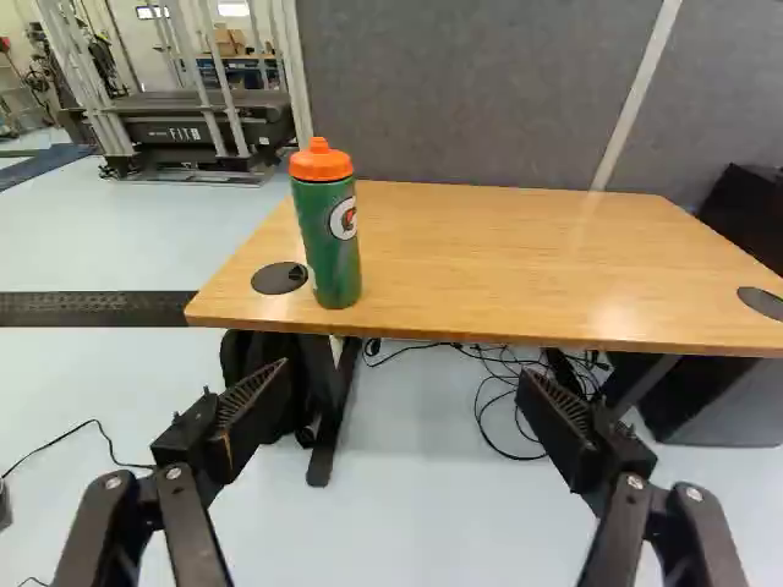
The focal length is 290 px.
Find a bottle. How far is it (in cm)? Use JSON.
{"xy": [327, 225], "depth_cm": 32.7}
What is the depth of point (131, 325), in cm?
132.1
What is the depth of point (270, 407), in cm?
15.8
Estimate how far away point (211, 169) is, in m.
2.833
